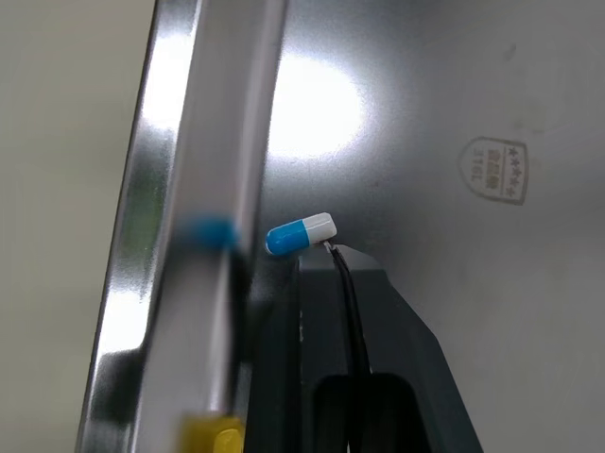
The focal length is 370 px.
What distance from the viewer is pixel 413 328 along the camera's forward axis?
0.066 metres

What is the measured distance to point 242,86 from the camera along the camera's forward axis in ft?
0.328

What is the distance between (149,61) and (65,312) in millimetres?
69

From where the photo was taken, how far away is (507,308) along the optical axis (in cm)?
11.2

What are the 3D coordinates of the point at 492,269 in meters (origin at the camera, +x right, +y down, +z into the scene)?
(0.058, 0.012, 0.113)

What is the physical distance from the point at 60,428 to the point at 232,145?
0.286ft

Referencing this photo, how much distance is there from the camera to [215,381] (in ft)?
0.303

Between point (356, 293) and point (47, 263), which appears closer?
point (356, 293)

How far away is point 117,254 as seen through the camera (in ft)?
0.242

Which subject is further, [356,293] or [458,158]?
[458,158]

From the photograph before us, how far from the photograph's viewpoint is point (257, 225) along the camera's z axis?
0.104 m

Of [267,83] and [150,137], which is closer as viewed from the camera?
[150,137]

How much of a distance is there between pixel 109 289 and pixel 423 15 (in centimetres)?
12.0

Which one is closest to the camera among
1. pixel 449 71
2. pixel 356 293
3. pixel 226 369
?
pixel 356 293

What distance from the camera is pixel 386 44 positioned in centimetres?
11.4

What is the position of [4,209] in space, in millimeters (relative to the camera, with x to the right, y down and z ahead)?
(-81, -6, 98)

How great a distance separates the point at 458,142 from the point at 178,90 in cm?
8.4

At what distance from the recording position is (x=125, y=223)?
7.5 centimetres

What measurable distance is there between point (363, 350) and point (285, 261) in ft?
0.157

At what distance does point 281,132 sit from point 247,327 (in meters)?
0.056

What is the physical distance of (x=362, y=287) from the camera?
72 mm

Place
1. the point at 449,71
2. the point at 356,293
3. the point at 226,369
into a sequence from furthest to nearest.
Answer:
the point at 449,71 > the point at 226,369 > the point at 356,293

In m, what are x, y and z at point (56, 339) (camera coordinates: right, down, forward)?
(-0.066, 0.029, 0.097)
